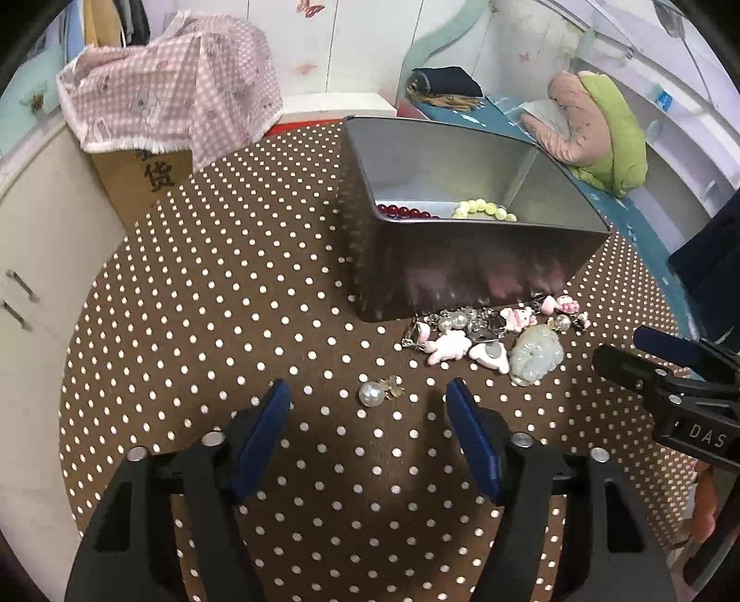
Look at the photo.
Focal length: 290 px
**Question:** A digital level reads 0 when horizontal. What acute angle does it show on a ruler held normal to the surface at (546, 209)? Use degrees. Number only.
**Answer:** 2

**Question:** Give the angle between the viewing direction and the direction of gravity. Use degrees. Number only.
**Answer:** 33

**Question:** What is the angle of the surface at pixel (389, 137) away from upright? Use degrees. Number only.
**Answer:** 1

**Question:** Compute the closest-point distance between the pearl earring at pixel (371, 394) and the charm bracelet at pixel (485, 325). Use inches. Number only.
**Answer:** 0.6

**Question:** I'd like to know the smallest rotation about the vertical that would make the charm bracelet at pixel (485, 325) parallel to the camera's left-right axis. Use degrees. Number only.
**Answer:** 7

